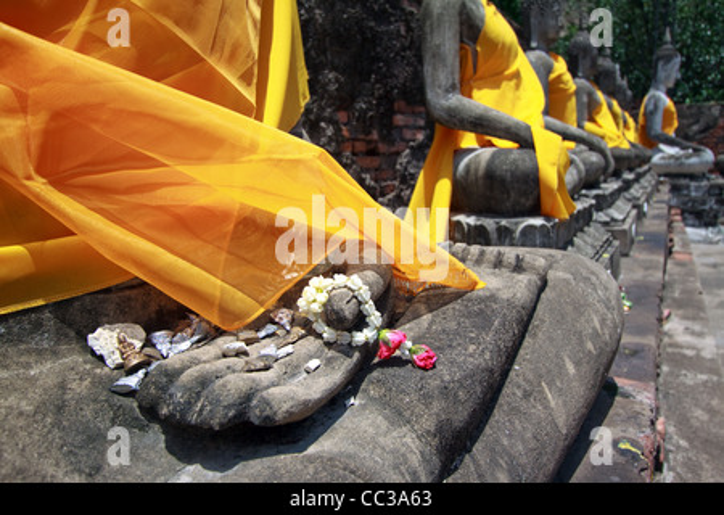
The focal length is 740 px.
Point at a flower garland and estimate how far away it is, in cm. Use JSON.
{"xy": [372, 316], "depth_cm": 77.9}
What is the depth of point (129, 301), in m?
0.801
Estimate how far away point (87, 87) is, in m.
0.744
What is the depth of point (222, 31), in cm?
85.3
